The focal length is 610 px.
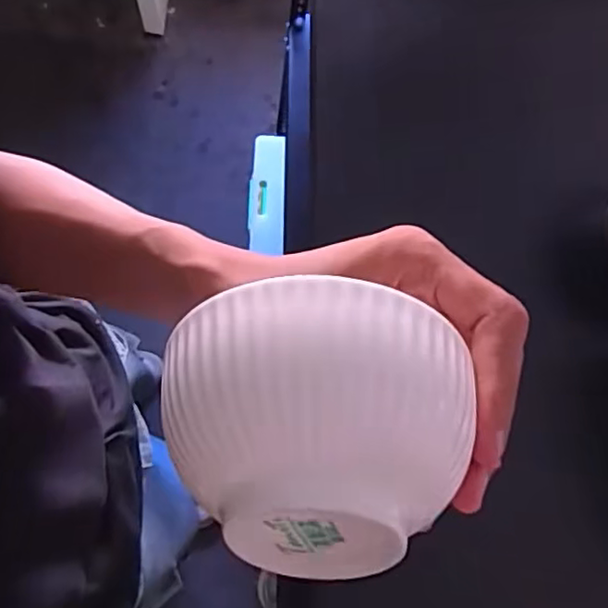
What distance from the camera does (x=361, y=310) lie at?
194 mm

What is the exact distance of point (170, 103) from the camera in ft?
5.55

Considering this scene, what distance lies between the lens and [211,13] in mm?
1727

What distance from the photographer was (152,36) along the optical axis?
5.576 feet

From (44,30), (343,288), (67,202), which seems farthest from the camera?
(44,30)

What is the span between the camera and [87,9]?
5.607 ft

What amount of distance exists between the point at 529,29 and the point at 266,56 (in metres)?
1.11

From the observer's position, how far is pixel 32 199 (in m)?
0.35

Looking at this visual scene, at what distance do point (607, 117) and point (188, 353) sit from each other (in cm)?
73.8

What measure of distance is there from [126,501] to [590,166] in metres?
0.69

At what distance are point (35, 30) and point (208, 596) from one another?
1.59m

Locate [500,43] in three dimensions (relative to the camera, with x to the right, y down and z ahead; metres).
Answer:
(0.240, -0.326, 0.726)

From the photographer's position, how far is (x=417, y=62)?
75.2 cm

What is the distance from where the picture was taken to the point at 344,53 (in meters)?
0.73

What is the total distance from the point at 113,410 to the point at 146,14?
1.42m

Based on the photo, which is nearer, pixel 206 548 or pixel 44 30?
pixel 206 548

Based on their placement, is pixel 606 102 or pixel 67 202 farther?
pixel 606 102

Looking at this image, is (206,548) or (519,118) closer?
(519,118)

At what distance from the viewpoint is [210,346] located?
0.662 feet

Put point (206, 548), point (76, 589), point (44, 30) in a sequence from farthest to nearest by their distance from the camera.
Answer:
point (44, 30), point (206, 548), point (76, 589)

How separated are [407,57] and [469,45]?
0.08 m

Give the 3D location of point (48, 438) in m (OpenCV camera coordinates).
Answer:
(-0.169, 0.083, 0.402)

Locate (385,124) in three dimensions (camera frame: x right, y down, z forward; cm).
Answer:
(11.0, -25.6, 82.7)
